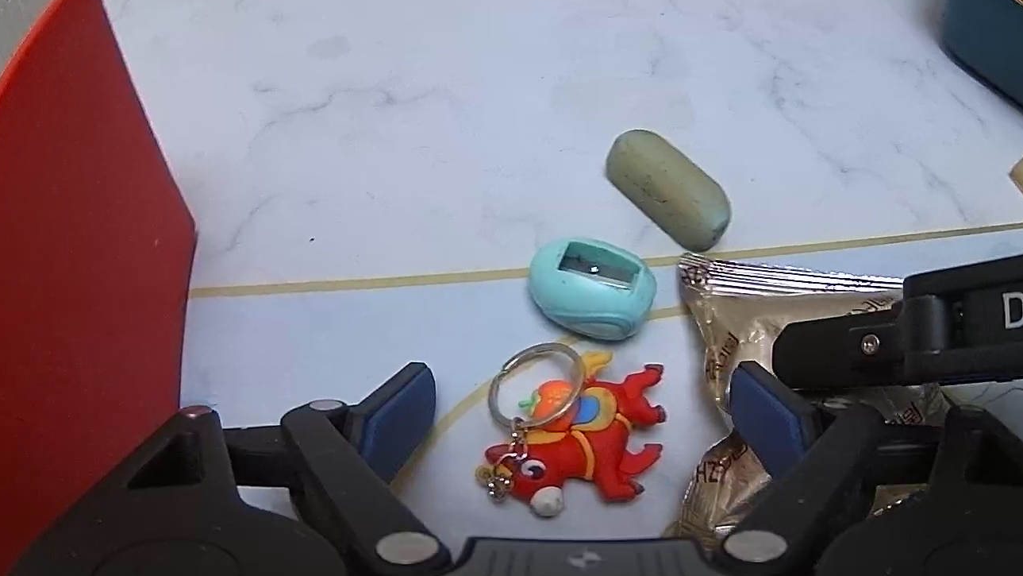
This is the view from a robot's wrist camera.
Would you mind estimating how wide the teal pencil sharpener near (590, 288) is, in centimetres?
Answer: 4 centimetres, roughly.
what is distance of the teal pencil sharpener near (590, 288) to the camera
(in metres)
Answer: Around 0.17 metres.
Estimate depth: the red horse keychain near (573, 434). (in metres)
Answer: Somewhere near 0.15 metres.
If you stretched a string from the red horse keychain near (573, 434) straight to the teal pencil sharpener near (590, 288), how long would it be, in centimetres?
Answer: They're about 4 centimetres apart.
